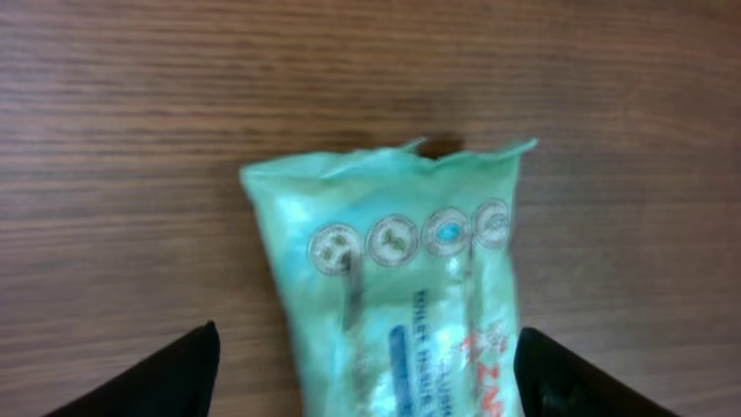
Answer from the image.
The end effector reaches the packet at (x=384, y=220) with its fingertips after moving five millimetres to the right, twenty-six millimetres up and nineteen millimetres forward.
